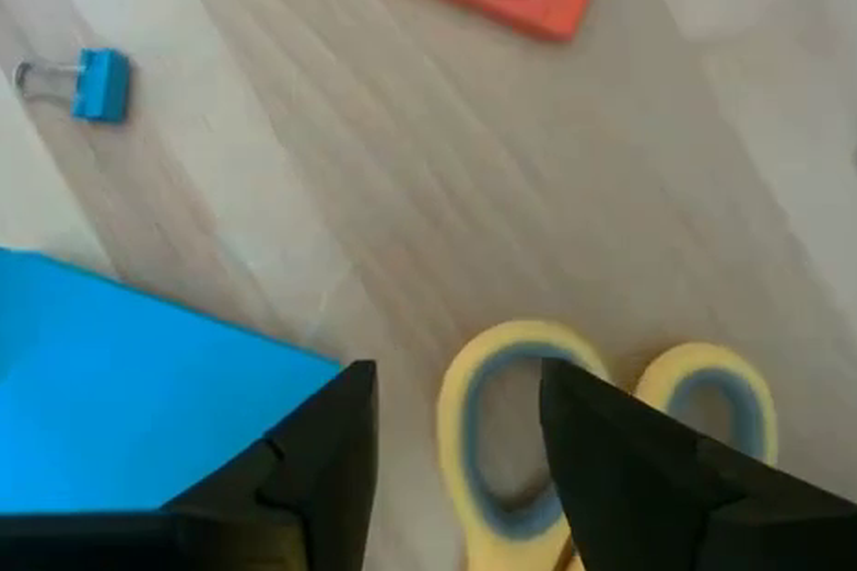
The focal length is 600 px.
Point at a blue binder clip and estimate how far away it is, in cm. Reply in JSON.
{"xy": [96, 102], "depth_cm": 12.1}
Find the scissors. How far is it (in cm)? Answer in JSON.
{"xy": [524, 557], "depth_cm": 11.9}
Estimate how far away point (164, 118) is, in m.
0.125
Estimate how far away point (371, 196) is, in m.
0.125
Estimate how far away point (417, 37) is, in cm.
12.6
